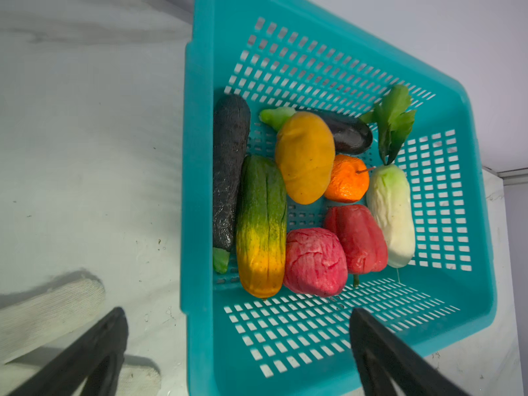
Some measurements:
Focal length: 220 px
- what in-plane offset gets the end effector aligned with the teal basket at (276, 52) in the wrist cam view
Reply in plain English.
- Slide 1.3 inches right and 4.1 inches up.
- Should you shift left or right to be lined up with the food at (261, 228)? Reply in plain English.
- Going by the photo, right.
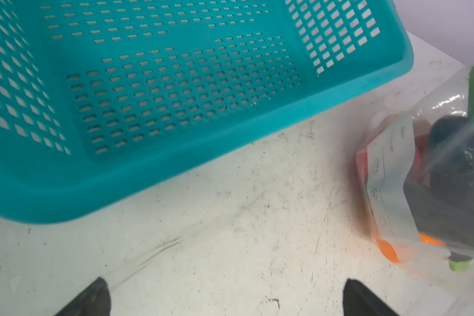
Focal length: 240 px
- what in-plane offset gets the end effector aligned with the teal basket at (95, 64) in the wrist cam view
Reply in plain English.
- Slide 4.6 inches left and 2.3 inches up.
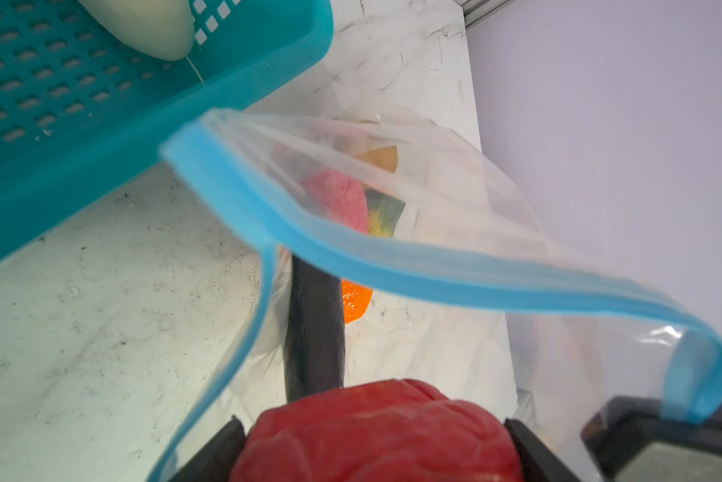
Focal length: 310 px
- what in-plane offset gets the end effector aligned with the white vegetable in the wrist cam view
Reply in plain English.
- Slide 4.9 inches left and 4.9 inches up.
